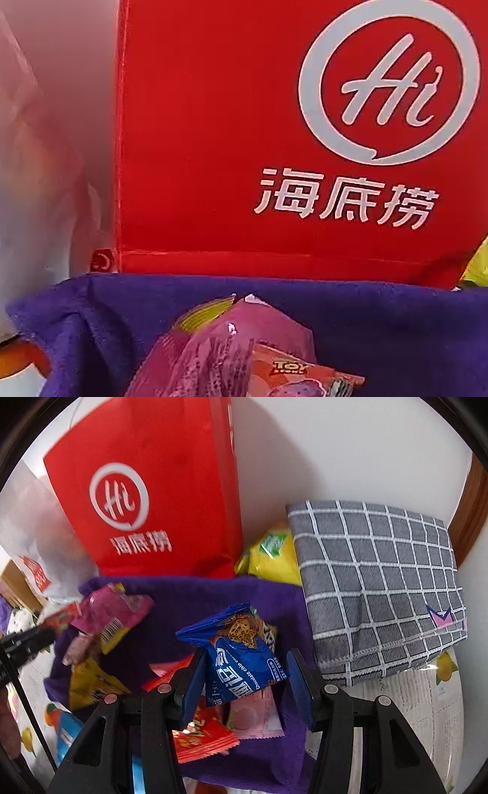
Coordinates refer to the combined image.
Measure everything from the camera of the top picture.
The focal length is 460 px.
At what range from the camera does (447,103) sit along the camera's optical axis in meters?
0.198

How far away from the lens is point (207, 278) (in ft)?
0.779

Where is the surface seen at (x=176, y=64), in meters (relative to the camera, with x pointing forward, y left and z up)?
(0.174, 0.026, 0.053)

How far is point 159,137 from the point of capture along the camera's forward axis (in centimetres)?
19.2

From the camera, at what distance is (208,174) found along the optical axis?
8.20 inches

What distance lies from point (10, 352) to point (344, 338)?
0.191m

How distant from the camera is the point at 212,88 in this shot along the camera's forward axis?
18.2 cm

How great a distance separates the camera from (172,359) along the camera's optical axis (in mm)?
168

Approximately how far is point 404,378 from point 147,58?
0.715 feet

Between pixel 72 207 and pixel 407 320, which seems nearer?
pixel 72 207

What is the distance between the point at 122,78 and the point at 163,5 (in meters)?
0.033

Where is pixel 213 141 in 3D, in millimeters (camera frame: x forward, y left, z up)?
(198, 13, 25)

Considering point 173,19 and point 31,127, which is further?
point 31,127

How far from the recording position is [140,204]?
0.694 ft

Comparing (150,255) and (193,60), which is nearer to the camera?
(193,60)

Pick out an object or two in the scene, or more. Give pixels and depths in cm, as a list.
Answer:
- purple cloth (427, 340): 26.7 cm
- red paper bag (337, 78): 18.6 cm

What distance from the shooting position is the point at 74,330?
0.198 meters

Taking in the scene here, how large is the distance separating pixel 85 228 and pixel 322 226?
5.19 inches
